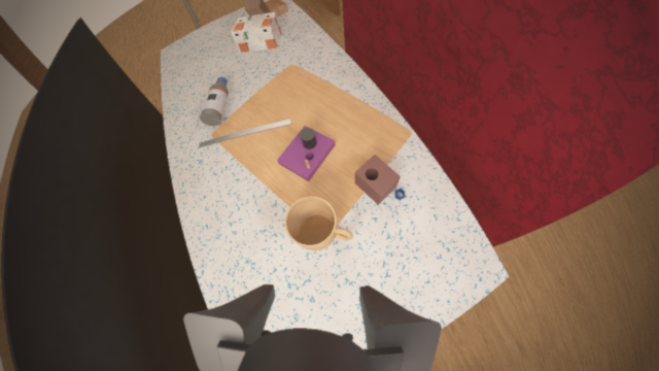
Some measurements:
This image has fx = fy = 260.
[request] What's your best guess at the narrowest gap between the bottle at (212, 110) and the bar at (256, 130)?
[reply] Roughly 3.8 cm
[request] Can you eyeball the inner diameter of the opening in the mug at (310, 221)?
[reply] Roughly 7.7 cm
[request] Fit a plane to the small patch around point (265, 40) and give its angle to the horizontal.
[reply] Roughly 90 degrees
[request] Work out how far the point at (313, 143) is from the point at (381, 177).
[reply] Roughly 15.5 cm
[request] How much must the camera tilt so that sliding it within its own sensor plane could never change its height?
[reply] Roughly 23 degrees
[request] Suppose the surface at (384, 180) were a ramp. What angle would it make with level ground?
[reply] Roughly 1 degree
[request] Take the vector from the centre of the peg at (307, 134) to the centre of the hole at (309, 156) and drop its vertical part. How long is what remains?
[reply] Roughly 3.2 cm
